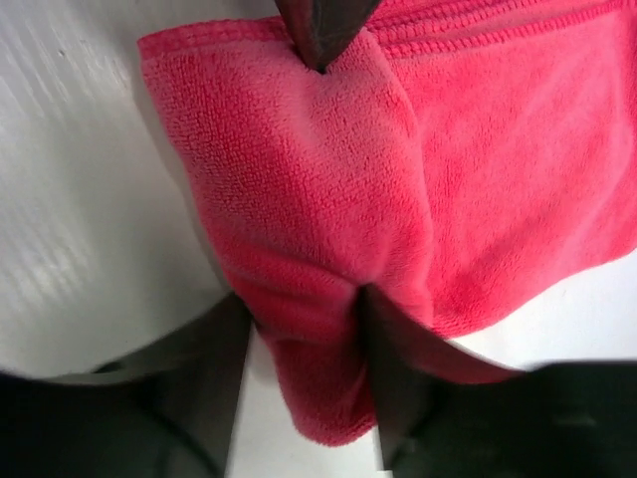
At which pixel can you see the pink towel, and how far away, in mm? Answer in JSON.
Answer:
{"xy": [498, 149], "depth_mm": 170}

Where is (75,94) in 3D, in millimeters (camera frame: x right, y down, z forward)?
(-70, -42, 111)

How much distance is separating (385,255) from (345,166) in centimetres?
3.4

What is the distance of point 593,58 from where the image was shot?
183mm

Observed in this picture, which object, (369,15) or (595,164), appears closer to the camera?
(369,15)

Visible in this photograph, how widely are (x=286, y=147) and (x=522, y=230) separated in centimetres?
13.1

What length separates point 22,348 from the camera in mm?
121

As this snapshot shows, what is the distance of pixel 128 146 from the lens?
0.12 meters

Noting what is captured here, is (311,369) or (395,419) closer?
(395,419)

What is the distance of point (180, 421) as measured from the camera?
0.239ft

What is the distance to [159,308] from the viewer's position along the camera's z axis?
13.7 centimetres

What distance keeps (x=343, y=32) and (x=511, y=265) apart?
13.4 centimetres

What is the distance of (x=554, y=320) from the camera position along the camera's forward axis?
0.825 feet

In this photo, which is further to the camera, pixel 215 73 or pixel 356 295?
pixel 356 295

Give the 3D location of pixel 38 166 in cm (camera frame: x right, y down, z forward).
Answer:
(-8.1, -2.2, 11.2)

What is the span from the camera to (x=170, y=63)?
104 millimetres

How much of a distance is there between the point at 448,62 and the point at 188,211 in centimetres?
10.8

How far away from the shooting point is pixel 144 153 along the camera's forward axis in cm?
12.3
